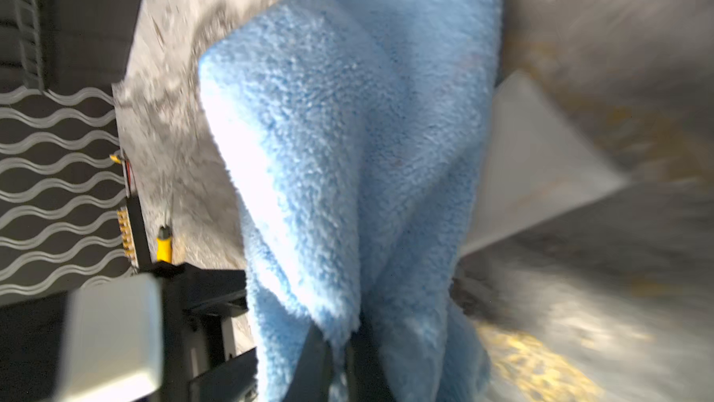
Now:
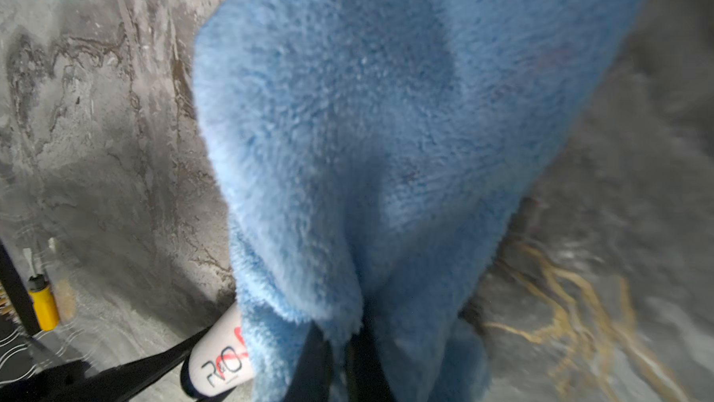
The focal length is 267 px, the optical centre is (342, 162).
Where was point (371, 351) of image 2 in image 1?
on the gripper
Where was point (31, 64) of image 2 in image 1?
[220, 30]
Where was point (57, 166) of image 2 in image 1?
hidden
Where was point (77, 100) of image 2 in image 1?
hidden
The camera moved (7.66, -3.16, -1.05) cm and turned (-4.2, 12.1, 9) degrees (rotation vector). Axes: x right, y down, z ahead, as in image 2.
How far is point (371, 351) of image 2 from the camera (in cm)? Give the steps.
Match in image 1: it moves with the camera, so can't triangulate
Depth ≈ 7.1 cm
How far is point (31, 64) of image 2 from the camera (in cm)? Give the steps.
Match in image 1: (220, 30)
Lens distortion: small, but non-square pixels can throw off triangulation
Depth ≈ 21.6 cm
